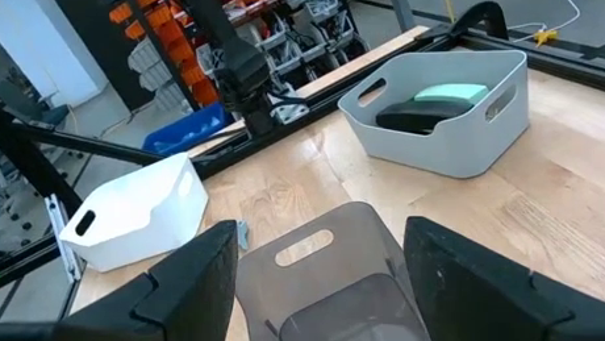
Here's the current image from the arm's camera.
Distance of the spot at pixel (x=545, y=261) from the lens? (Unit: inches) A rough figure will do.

Roughly 14 in.

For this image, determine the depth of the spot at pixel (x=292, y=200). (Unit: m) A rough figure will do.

Roughly 0.58 m.

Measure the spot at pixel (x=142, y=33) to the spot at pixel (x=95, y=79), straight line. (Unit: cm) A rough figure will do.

Roughly 211 cm.

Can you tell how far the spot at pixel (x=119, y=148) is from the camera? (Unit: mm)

Roughly 698 mm.

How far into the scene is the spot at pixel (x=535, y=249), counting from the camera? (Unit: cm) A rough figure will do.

Roughly 36 cm.

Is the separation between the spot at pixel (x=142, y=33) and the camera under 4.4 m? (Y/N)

Y.

